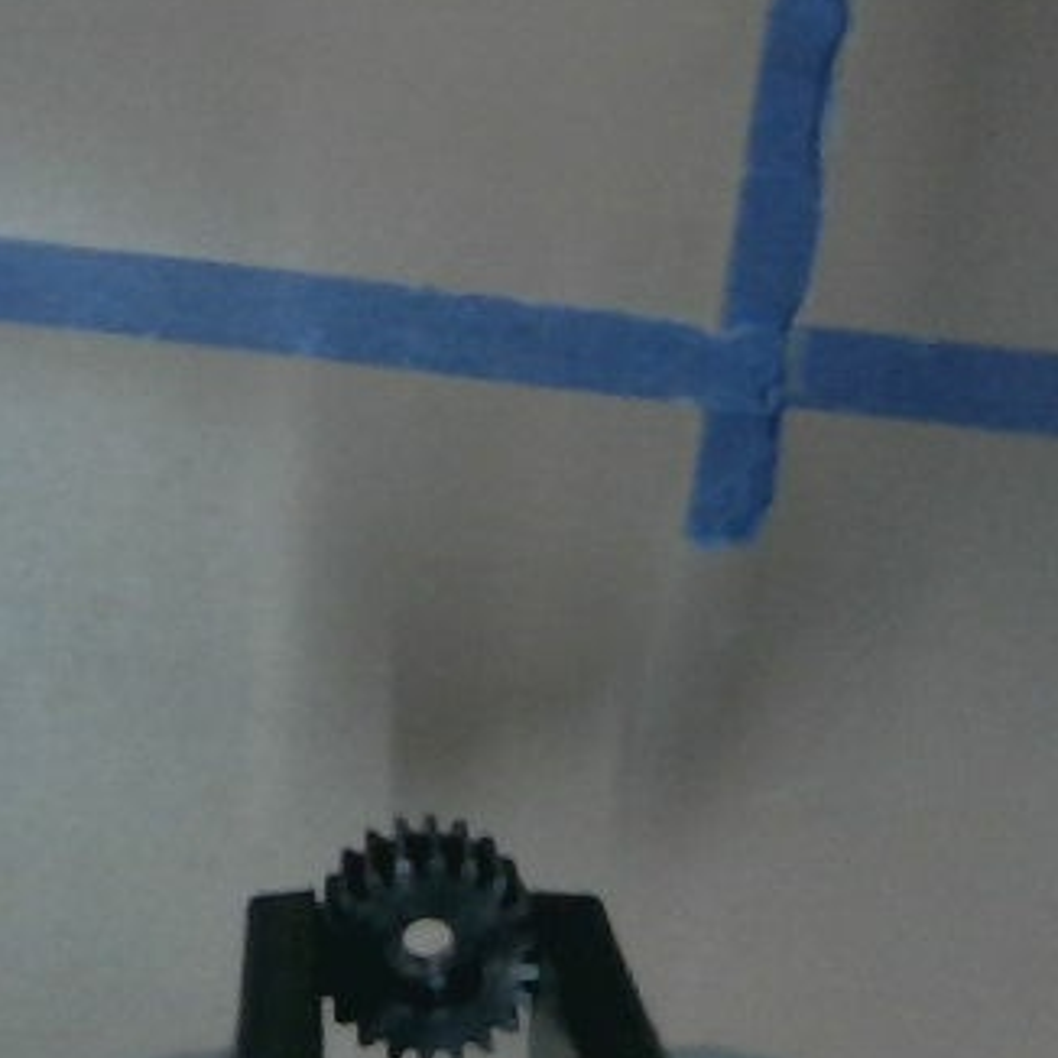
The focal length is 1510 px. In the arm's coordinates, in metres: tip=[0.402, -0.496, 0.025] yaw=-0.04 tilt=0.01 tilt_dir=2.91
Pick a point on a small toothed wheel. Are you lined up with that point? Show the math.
Small toothed wheel: at (430, 942)
Spot straight below the gripper: (422, 991)
Offset right in the image ≈ 0.000 m
Offset up in the image ≈ 0.011 m
Image right, in the arm's axes = (cos(yaw), sin(yaw)) = (cos(-0.04), sin(-0.04)) = (0.999, -0.040)
Image up, in the arm's axes = (-sin(yaw), cos(yaw)) = (0.040, 0.999)
Move = offset right × image right + offset up × image up = 0.000 × (0.999, -0.040) + 0.011 × (0.040, 0.999) = (0.000, 0.011) m
New position = tip + move = (0.402, -0.496) + (0.000, 0.011) = (0.402, -0.485) m
Length of the move = √(0.000² + 0.011²) = 0.011 m
Lined up (within 0.02 m)? 0.011 < 0.02, so yes
